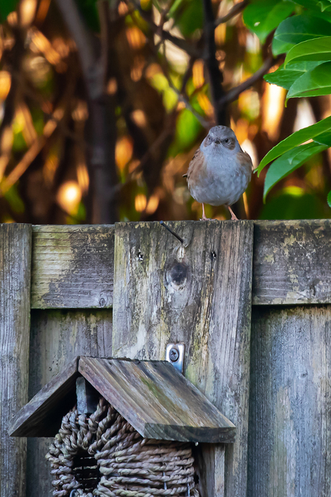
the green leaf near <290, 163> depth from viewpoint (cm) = 86
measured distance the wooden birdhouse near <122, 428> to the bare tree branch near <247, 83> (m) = 0.57
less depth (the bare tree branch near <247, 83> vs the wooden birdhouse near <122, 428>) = wooden birdhouse
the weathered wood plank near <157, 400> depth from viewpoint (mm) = 820
